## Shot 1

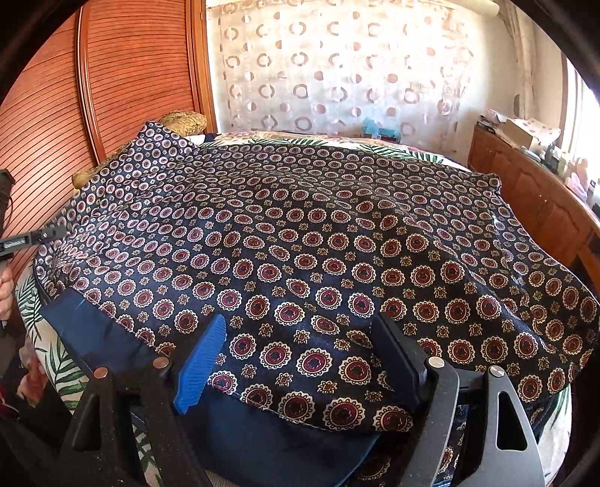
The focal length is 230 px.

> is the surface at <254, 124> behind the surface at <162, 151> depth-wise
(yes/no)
Yes.
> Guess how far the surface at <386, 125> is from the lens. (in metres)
1.6
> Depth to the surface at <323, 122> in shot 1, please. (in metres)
1.8
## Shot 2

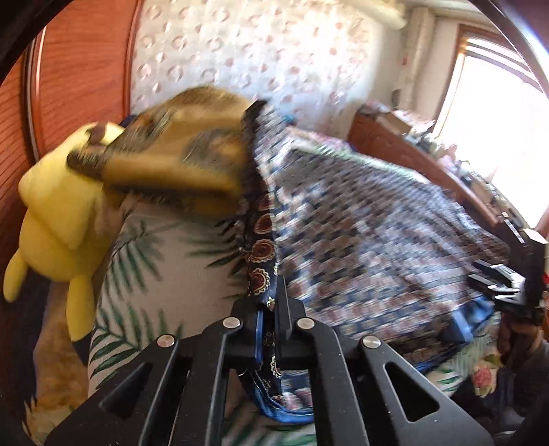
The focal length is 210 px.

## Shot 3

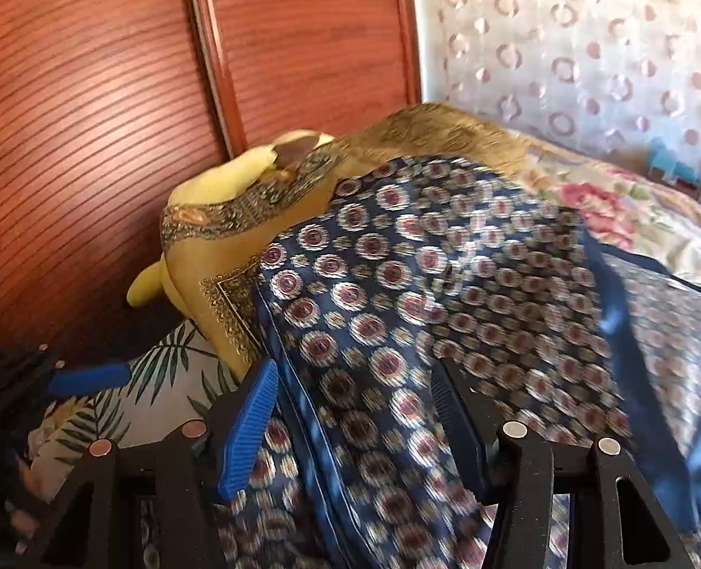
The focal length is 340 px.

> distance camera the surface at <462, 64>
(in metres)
1.6
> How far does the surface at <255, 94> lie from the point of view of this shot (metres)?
0.7
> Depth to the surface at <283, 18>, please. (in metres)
0.6
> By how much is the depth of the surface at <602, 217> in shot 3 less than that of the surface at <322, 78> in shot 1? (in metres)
0.9
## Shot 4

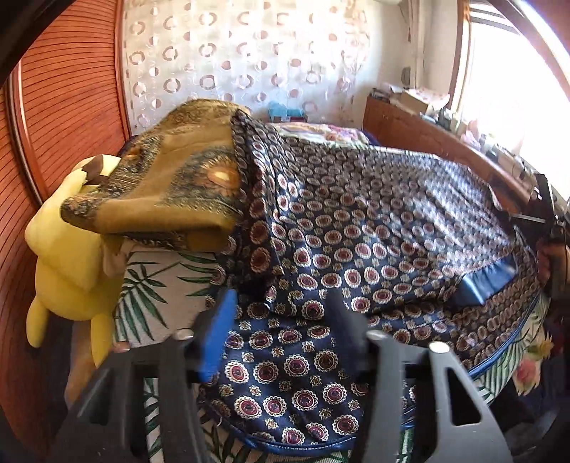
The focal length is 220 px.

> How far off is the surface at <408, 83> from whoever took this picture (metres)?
1.5
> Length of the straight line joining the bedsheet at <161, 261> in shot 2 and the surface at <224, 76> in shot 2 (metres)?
1.9
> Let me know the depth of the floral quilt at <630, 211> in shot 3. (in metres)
0.6
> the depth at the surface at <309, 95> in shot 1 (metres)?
1.6
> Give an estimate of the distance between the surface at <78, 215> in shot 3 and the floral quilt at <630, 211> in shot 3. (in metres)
1.3
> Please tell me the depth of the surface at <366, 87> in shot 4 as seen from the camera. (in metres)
1.7
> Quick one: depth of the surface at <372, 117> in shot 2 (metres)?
1.7
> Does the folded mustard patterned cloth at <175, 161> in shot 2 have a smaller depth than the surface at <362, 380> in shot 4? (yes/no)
No.
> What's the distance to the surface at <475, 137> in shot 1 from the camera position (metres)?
1.4
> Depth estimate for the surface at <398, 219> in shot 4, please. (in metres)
0.2
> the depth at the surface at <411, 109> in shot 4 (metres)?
1.4
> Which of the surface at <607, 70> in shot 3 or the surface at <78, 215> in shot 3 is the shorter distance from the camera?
surface at <78, 215> in shot 3
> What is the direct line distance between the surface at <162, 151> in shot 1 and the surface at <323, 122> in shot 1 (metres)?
1.8
